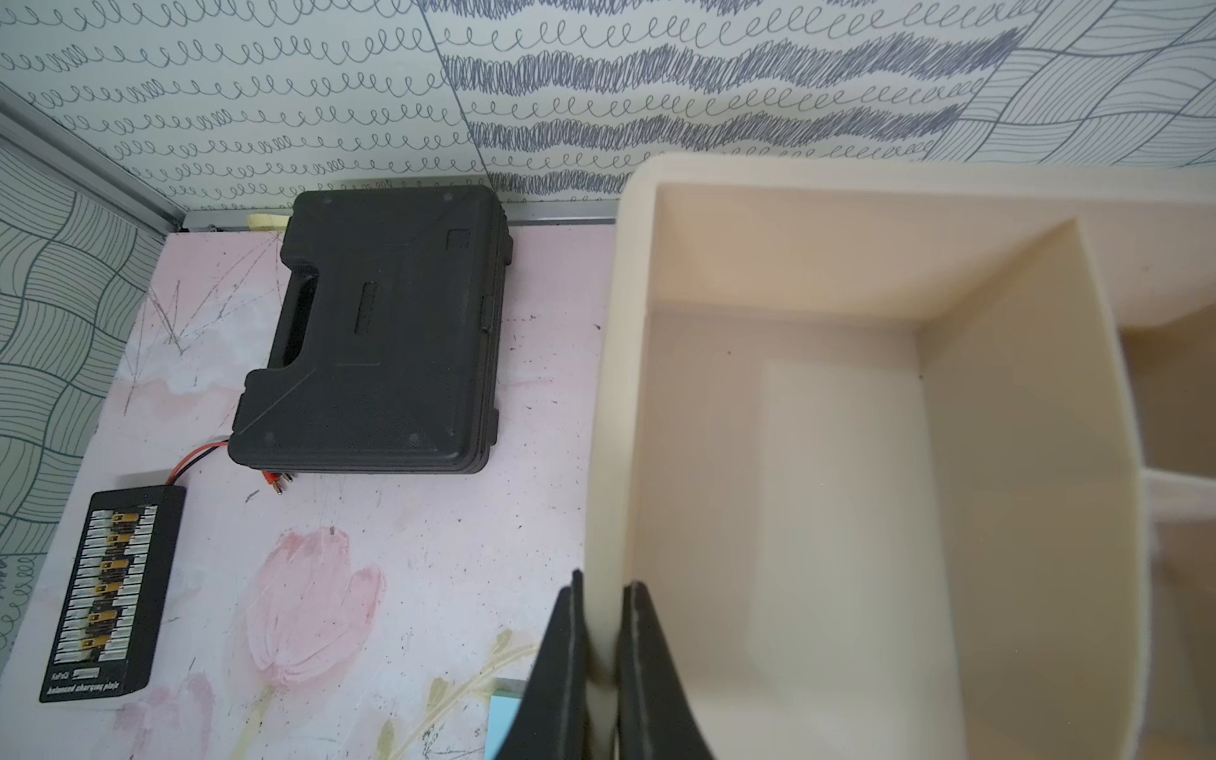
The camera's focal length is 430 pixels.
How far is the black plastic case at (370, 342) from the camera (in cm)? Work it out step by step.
Actual size ≈ 22.6 cm
Opposite edges: (360, 471), (383, 189)
Size in the image = √((383 - 360)² + (471 - 189)²) = 283 px
Distance from the camera = focal length · actual size / size in the image = 430 · 22.6 / 283 = 34.3 cm
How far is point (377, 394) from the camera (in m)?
0.32
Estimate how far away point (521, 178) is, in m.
0.43
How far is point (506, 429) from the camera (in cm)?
37.0
